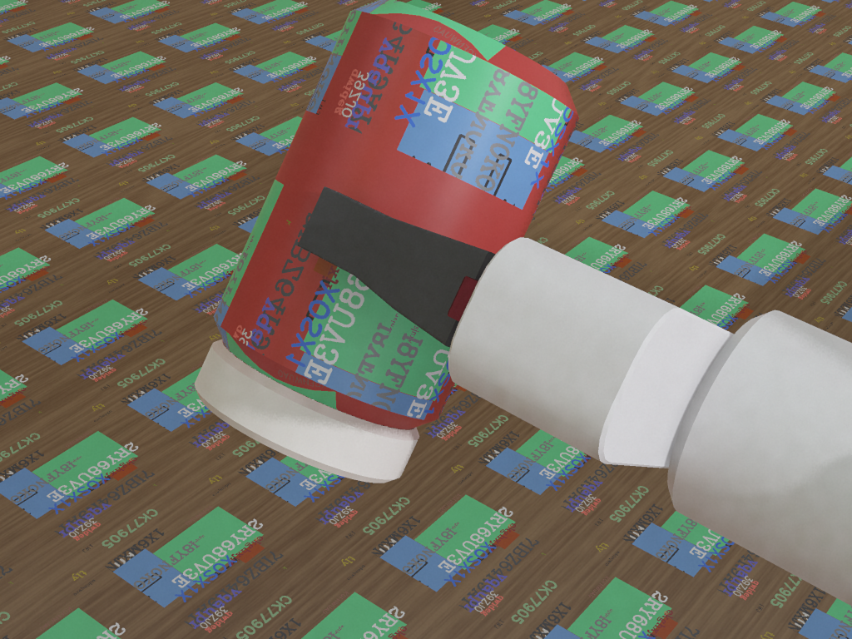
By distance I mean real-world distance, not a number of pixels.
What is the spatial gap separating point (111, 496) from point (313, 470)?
211 mm

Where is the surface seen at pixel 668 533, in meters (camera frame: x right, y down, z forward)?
(0.251, 0.222, 1.350)

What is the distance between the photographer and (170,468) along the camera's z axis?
1.387m

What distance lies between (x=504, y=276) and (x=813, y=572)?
3.56 inches

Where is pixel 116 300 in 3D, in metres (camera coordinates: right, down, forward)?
(-0.388, -0.024, 1.639)

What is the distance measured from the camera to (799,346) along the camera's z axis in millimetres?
272

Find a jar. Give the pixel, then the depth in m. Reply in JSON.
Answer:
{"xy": [405, 156], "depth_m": 0.303}

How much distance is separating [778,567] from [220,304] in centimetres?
109.9

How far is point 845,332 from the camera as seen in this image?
1678mm

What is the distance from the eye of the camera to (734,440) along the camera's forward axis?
266mm

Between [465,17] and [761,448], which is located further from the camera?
[465,17]

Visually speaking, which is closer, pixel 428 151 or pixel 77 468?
pixel 428 151

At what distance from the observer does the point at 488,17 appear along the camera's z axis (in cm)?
249.9

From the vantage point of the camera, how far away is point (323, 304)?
307 mm

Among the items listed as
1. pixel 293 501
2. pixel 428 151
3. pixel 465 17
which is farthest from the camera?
pixel 465 17

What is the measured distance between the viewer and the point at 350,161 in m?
0.307

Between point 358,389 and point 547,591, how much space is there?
1.003m

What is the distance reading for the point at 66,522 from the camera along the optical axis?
1312 millimetres
